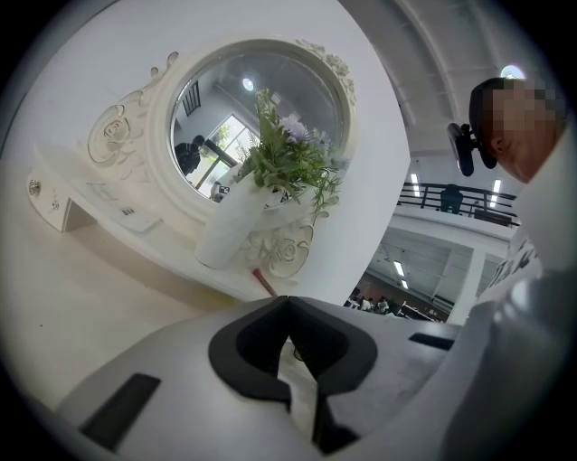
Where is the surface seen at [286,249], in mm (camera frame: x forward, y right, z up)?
(354, -6, -51)

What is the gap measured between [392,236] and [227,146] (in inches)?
130.90

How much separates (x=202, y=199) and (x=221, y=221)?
0.308 feet

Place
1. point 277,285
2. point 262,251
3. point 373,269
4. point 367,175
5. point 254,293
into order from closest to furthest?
point 254,293
point 262,251
point 277,285
point 367,175
point 373,269

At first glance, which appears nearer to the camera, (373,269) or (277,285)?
(277,285)

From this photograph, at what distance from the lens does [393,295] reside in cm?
382.5

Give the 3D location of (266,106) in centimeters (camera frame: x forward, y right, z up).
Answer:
(16.5, -3.3, 19.0)

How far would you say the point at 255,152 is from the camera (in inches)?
7.32

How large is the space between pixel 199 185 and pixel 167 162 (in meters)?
0.085

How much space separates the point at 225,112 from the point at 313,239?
1.391ft

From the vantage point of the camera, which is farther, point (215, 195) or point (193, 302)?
point (215, 195)

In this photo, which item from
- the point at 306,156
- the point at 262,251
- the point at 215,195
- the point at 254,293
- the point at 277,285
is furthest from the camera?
the point at 277,285

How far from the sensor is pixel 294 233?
1.250ft

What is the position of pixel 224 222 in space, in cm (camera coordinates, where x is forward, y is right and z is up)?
(21.7, -10.7, 1.3)

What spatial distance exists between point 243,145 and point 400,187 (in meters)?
0.958

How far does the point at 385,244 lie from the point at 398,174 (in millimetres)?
3149

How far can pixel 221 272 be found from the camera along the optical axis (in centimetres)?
23.4

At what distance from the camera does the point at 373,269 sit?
188.05 inches

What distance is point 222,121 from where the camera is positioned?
255 mm

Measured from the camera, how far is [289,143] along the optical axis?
19.8 cm

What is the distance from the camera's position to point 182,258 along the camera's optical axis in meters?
0.184

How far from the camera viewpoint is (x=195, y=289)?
0.821ft

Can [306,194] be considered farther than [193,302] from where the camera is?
Yes
